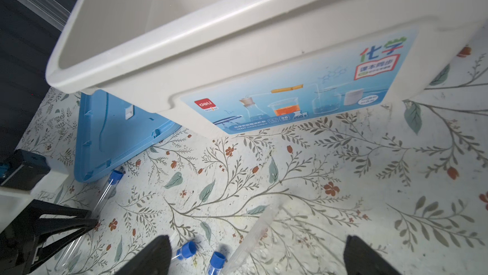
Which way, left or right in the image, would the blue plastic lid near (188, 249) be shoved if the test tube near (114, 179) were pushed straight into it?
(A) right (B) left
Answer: A
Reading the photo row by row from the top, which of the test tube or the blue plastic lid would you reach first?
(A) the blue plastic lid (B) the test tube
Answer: B
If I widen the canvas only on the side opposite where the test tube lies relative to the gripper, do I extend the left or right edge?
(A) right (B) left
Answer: A
